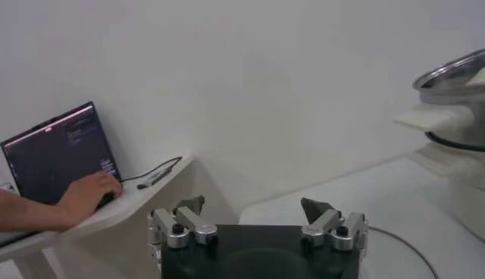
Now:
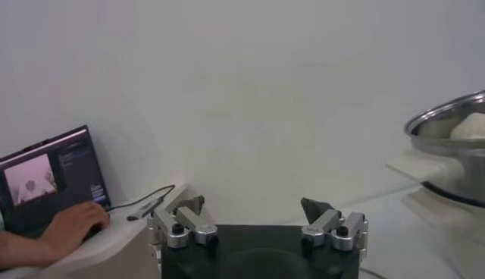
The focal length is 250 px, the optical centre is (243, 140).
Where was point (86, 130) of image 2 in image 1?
[92, 107]
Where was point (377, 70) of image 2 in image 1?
[384, 32]
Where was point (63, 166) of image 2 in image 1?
[72, 142]
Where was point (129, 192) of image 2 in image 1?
[137, 165]
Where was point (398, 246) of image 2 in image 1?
[404, 205]
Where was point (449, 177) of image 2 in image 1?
[457, 125]
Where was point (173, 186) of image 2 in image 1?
[180, 157]
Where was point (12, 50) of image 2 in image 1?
[12, 26]
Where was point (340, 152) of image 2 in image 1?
[346, 119]
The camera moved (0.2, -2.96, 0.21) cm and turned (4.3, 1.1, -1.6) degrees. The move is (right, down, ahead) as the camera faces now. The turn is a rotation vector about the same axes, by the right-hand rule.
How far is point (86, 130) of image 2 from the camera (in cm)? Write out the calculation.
Match in image 1: (92, 107)
Lens distortion: small
Without the rotation = (92, 107) rotated by (-4.3, -1.1, 1.6) degrees = (87, 121)
Shift in y = 121 − 130 = -9 px, too small to triangulate
Depth ≈ 72.0 cm
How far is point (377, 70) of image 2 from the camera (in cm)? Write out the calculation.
Match in image 1: (384, 32)
Lens distortion: small
Without the rotation = (384, 32) rotated by (-4.3, -1.1, 1.6) degrees = (376, 58)
Shift in y = 58 − 70 = -12 px
Pixels from centre = 58 − 140 = -82 px
Depth = (focal length × move down − pixels from centre × move ahead) / shift = (250 × (-2.96) − (-82) × 0.21) / (-12) = (-740 − (-17.22)) / (-12) = -722.78 / (-12) = 60.2 cm
